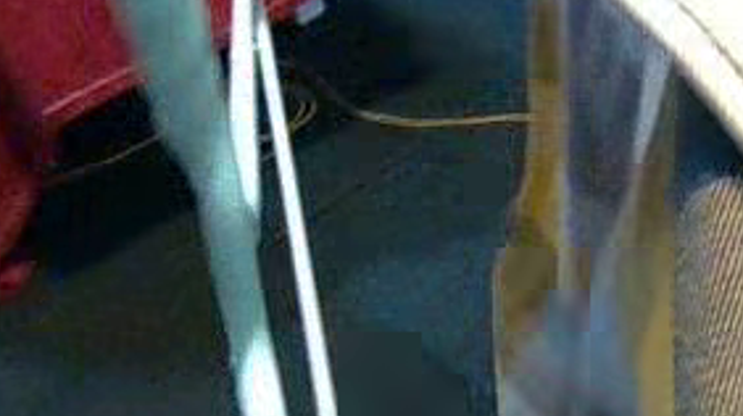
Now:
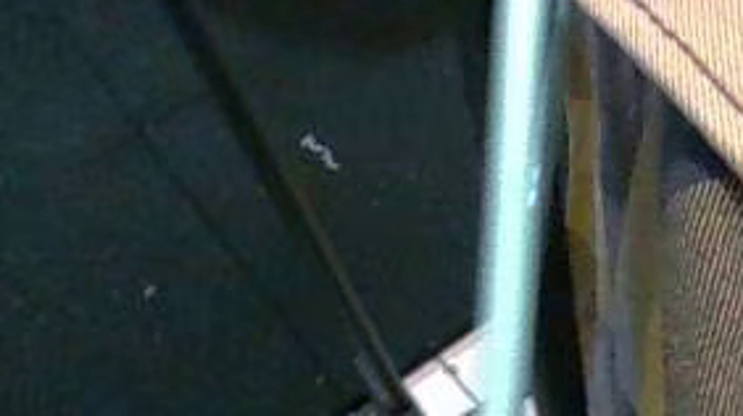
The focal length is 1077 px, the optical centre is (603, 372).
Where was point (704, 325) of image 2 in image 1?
moved
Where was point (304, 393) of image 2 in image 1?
out of view
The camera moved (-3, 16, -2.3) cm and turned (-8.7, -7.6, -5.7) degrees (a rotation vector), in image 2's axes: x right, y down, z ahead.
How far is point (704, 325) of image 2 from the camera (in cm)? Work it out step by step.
Match in image 1: it moved, so can't triangulate
Depth by eye: about 7.9 cm
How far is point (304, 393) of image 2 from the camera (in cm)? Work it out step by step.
Match in image 1: out of view, so can't triangulate
Depth by eye: about 102.4 cm
